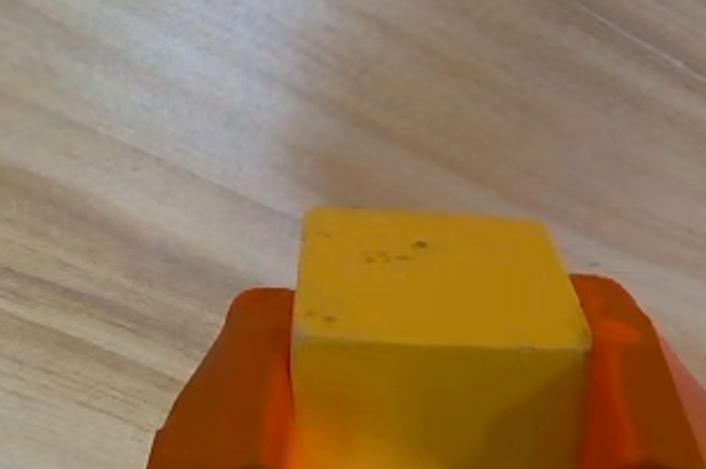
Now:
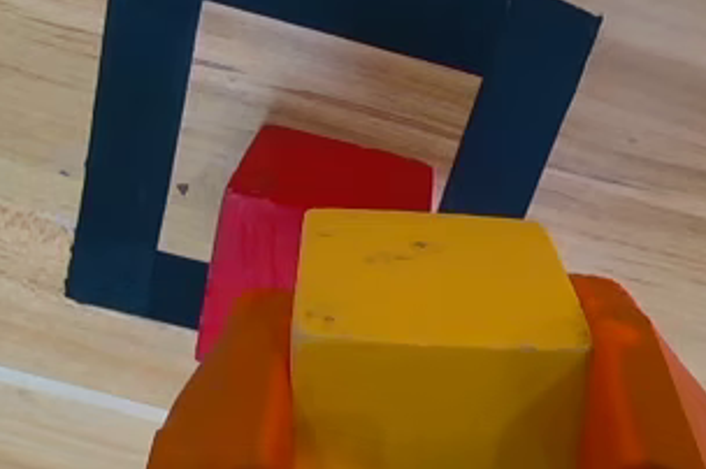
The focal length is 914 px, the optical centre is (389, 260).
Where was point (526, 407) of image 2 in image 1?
moved
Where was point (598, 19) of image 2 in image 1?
out of view
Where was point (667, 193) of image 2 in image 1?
[37, 308]
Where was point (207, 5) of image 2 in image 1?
out of view
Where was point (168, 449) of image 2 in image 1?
on the gripper
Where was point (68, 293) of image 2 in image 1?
out of view
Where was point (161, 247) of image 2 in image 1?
out of view
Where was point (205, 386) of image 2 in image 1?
on the gripper
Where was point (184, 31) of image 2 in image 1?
out of view
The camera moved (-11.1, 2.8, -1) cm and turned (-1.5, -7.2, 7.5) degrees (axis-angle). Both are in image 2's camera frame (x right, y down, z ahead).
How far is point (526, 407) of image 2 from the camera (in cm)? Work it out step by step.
Same point in image 1: it moved, so can't triangulate
Depth ≈ 12.5 cm
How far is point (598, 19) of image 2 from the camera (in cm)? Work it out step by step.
Same point in image 1: out of view, so can't triangulate
Depth ≈ 19.1 cm
